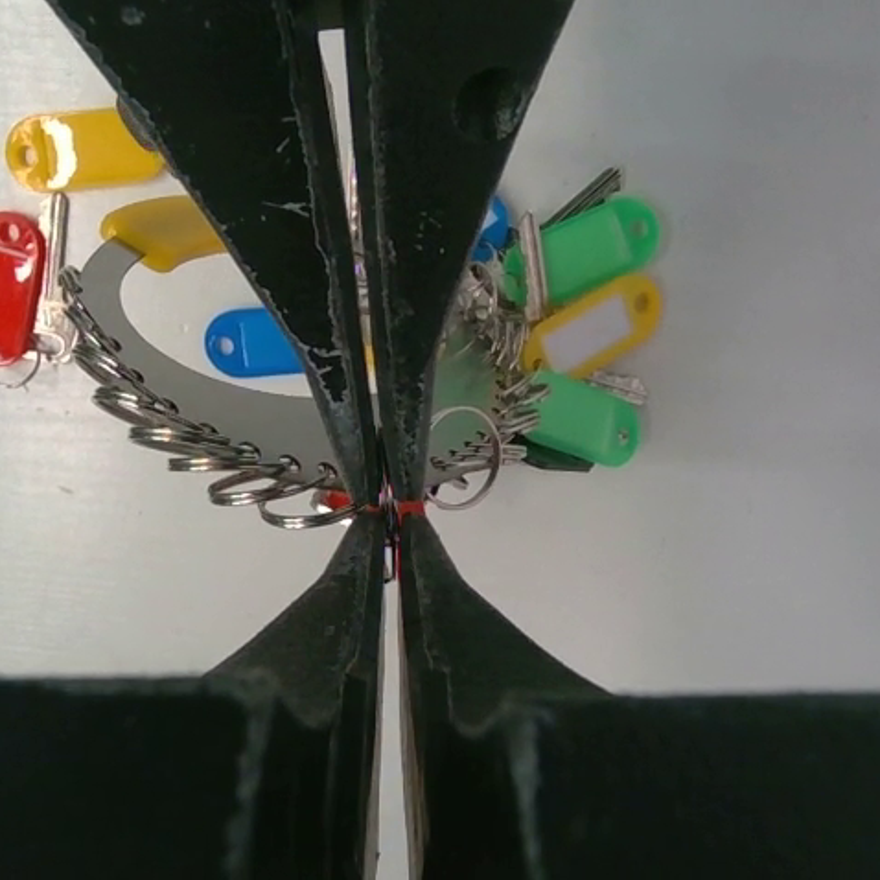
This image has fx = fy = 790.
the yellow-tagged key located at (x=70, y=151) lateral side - left
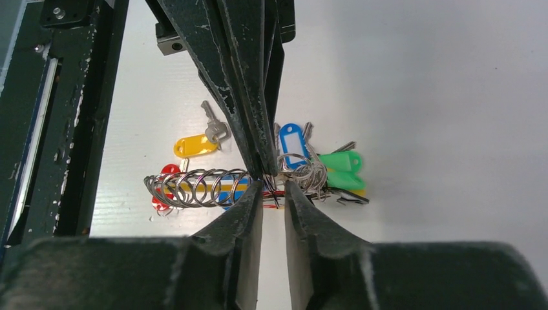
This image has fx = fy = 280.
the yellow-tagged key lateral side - left
